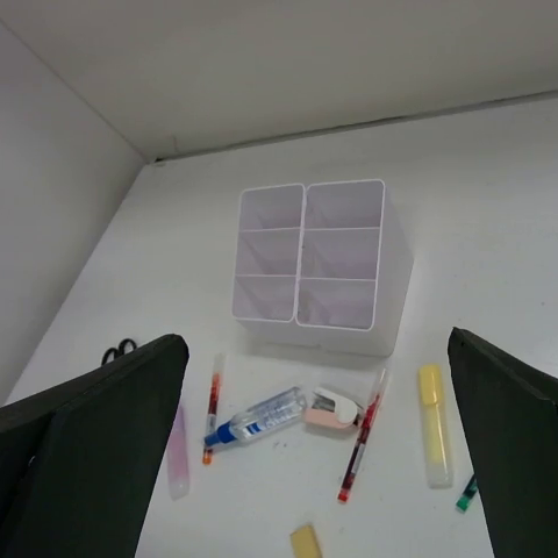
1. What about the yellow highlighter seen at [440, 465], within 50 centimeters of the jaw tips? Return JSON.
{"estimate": true}
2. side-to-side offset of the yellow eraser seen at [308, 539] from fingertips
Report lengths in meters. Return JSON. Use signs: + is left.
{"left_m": 0.018}
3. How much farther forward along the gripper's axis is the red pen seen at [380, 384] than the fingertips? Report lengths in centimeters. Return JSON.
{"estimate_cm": 15.7}
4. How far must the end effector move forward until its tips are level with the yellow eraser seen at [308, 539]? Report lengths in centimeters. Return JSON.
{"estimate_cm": 1.1}
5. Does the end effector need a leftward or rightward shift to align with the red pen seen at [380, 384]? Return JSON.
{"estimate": "right"}
